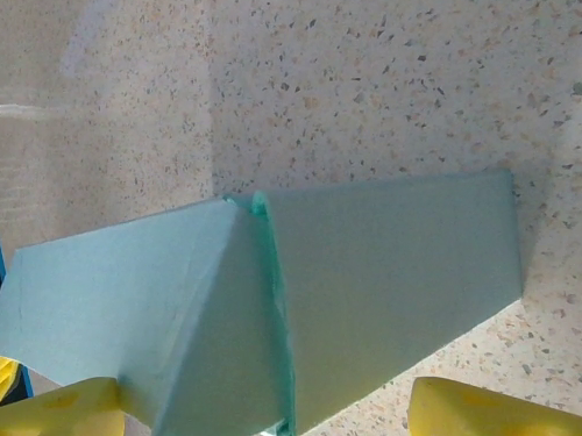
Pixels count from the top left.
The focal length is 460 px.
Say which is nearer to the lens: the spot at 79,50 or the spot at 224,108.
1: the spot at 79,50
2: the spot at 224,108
2
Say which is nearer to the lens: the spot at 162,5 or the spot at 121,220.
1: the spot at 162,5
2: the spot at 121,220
1
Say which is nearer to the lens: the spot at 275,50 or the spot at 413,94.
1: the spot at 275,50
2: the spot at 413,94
2
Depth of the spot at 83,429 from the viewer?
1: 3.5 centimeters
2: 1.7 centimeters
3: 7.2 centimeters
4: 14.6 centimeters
3
